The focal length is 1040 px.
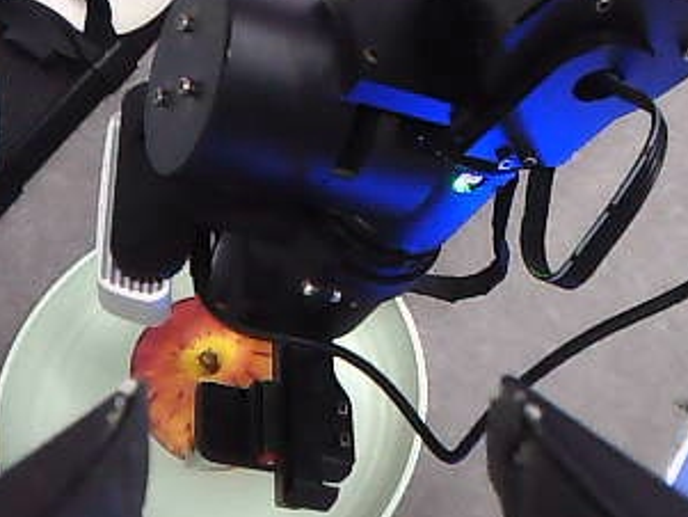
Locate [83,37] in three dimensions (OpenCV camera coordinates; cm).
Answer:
(-14.8, -12.5, 58.1)

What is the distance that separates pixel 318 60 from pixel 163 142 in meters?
0.051

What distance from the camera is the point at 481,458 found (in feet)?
1.553

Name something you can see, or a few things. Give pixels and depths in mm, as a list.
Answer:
- apple (179, 353): 462 mm
- green plate (65, 387): 503 mm

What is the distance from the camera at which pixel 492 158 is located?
28.3 cm

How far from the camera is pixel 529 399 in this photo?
0.124 m

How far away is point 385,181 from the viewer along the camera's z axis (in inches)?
11.05

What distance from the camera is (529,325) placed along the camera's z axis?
19.67 inches

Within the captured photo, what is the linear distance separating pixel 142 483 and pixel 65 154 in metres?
0.478

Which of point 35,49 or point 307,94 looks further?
point 35,49

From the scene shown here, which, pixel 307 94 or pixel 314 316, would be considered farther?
pixel 314 316

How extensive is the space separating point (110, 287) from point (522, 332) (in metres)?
0.230

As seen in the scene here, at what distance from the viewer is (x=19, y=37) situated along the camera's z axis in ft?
1.953

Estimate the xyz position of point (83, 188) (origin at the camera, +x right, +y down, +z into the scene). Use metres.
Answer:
(-0.143, -0.038, 0.565)

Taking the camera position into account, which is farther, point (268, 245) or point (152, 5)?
point (152, 5)

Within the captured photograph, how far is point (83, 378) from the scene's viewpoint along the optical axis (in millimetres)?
509

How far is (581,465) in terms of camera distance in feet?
0.347

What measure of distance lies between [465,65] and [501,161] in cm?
2.9
